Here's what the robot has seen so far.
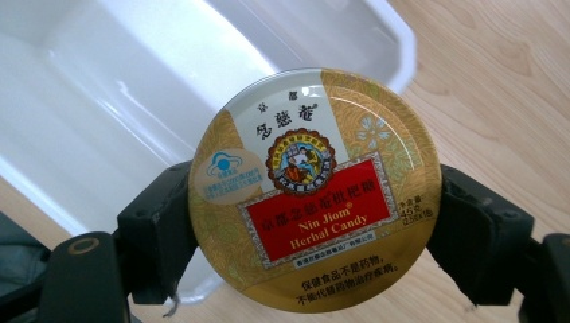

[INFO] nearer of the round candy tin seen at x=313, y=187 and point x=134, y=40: The round candy tin seen at x=313, y=187
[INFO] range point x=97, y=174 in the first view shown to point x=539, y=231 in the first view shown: 40 centimetres
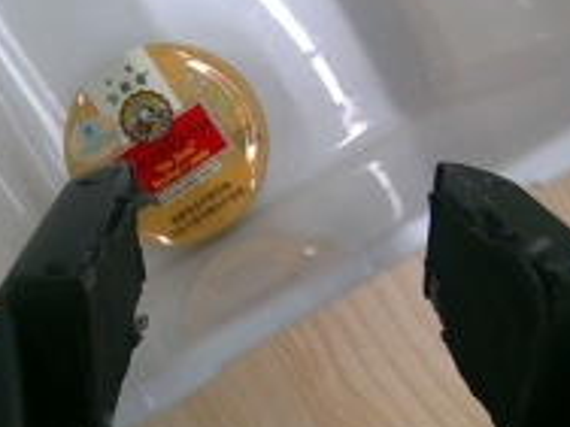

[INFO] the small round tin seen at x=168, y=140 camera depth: 22 centimetres
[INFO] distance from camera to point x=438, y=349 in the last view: 27 centimetres
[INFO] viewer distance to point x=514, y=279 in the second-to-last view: 7 centimetres
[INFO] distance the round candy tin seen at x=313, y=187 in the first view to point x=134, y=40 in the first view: 25 centimetres
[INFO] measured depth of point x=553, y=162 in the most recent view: 14 centimetres
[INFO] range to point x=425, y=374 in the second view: 27 centimetres
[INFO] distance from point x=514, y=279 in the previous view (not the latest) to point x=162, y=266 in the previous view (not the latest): 8 centimetres
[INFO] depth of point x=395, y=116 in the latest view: 25 centimetres
